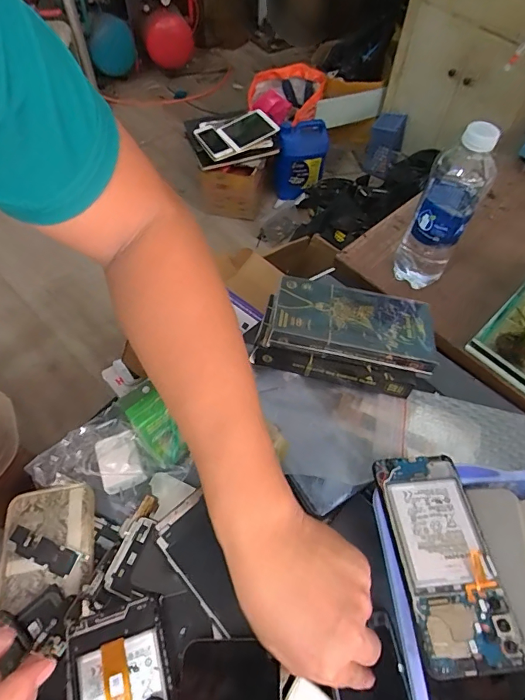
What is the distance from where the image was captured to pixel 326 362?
18.90 inches

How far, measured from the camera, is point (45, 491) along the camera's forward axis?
0.44 meters

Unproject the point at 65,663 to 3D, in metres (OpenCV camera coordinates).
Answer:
(-0.154, 0.245, 0.346)

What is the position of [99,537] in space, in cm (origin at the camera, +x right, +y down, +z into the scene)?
(-15.5, 17.9, 42.1)

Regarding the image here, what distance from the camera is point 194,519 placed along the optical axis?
413mm

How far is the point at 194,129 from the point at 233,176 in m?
0.22

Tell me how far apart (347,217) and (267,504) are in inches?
53.21

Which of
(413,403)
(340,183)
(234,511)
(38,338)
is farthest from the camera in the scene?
(340,183)

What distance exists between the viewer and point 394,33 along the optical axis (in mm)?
1780

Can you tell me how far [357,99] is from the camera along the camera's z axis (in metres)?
1.71

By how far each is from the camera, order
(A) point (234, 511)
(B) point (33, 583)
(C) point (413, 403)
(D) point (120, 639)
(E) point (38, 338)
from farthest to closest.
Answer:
(E) point (38, 338), (C) point (413, 403), (B) point (33, 583), (D) point (120, 639), (A) point (234, 511)

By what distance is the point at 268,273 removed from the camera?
1103 millimetres

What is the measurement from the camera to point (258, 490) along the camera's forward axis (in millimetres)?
306

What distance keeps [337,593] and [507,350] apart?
36.2 cm

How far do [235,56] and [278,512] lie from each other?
2641 millimetres

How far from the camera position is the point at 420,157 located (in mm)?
1629

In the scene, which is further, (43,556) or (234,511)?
(43,556)

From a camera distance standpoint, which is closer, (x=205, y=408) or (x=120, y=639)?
(x=205, y=408)

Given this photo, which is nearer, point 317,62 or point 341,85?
point 341,85

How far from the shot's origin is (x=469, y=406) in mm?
493

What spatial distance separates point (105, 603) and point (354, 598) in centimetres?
21.6

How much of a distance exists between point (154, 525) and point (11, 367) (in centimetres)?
110.4

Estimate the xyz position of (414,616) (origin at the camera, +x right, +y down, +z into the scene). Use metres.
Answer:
(0.112, 0.196, 0.326)
